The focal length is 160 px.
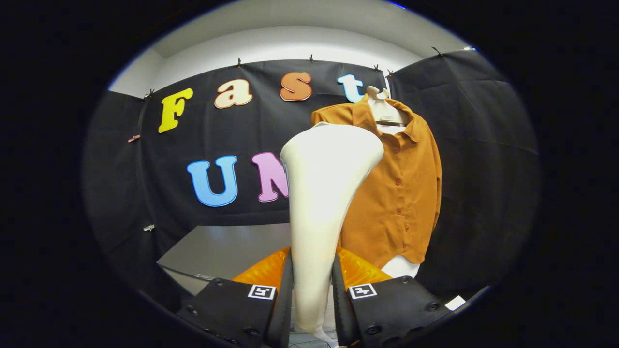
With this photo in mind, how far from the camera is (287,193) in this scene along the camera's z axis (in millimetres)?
915

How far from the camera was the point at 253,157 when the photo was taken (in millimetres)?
840

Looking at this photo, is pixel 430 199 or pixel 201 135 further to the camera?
pixel 201 135

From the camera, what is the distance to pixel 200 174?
77.3 centimetres

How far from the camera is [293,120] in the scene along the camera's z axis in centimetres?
86.6

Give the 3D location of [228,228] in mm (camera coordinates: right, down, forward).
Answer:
(-307, 201, 500)

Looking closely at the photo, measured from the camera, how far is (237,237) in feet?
1.458

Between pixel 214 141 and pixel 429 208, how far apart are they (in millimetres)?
1083

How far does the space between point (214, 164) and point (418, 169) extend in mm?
968

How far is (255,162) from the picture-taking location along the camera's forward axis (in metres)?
0.847

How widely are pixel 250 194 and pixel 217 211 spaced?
0.859 ft

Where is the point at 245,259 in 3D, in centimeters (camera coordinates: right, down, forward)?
(-17.8, 24.0, 34.4)

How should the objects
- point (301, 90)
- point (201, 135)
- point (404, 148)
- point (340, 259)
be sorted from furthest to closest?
point (301, 90) → point (201, 135) → point (404, 148) → point (340, 259)

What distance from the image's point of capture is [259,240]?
0.431 m

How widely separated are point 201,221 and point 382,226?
1011mm

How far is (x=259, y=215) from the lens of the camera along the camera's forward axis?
89.2cm

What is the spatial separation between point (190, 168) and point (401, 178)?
1053 millimetres

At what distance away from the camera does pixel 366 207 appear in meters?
0.393

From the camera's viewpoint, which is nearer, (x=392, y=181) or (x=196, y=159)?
(x=392, y=181)

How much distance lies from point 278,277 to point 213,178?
91.1 centimetres

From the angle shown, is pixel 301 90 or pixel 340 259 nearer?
pixel 340 259

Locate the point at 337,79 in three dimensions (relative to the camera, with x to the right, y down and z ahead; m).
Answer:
(0.176, -0.811, 0.881)

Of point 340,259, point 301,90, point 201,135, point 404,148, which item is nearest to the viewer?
point 340,259
